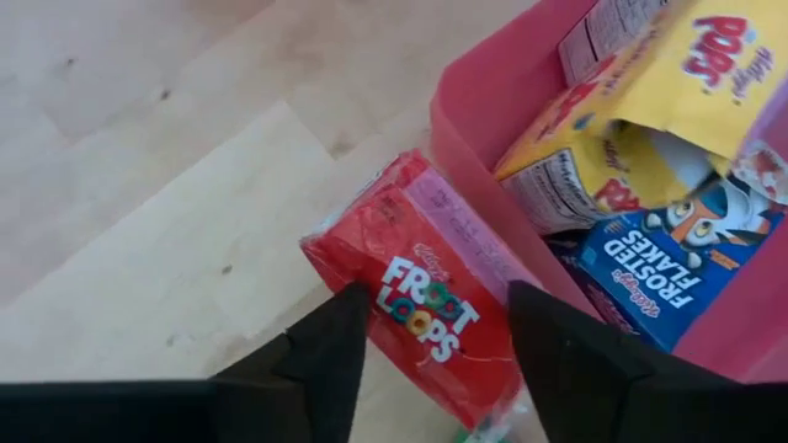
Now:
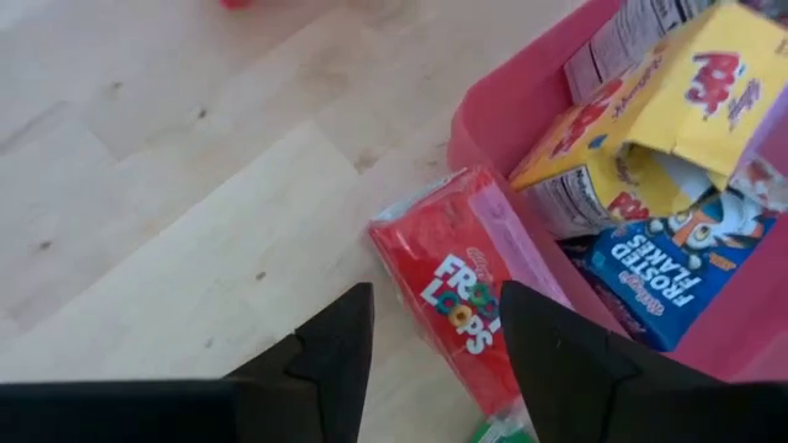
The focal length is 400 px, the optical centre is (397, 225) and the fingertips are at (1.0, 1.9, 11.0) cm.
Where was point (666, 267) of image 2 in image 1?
[663, 266]
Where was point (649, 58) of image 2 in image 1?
[646, 28]
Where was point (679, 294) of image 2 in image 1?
[676, 295]
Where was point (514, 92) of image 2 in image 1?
[501, 74]
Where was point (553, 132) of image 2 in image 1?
[542, 116]
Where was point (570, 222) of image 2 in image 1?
[556, 214]
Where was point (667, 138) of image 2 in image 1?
[661, 115]
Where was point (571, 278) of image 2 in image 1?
[557, 277]
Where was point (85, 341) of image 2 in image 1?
[37, 337]
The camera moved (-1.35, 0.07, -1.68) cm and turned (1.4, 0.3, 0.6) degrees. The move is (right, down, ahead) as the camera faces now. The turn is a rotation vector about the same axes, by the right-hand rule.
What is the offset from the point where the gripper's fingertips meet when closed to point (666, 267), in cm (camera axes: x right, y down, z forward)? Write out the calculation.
In image 1: (663, 266)
Lens distortion: small
Corrected for the turn = (663, 266) rotated by (-1.4, -0.3, -0.6) degrees = (661, 273)
Shift in y = 273 − 267 = 6 px, too small to triangulate
Estimated depth ≈ 21.2 cm
Right of the camera = (x − centre x) × depth / focal length = (666 − 397) × 21.2 / 400 = 14.3 cm
Down from the camera = (y − centre y) × depth / focal length = (267 − 225) × 21.2 / 400 = 2.2 cm
Offset = (right, down, depth) − fingertips = (14.3, 2.2, 21.2) − (1.0, 1.9, 11.0) = (13.3, 0.3, 10.2) cm
Between the fingers? no
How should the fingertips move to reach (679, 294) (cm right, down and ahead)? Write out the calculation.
In image 1: (676, 295)
Lens distortion: small
Corrected for the turn = (676, 295) rotated by (-1.4, -0.3, -0.6) degrees = (675, 302)
Shift in y = 302 − 294 = 8 px, too small to triangulate
Estimated depth ≈ 21.2 cm
Right of the camera ≈ 15.1 cm
Down from the camera ≈ 3.7 cm
Offset = (right, down, depth) − fingertips = (15.1, 3.7, 21.2) − (1.0, 1.9, 11.0) = (14.1, 1.8, 10.2) cm
Between the fingers? no
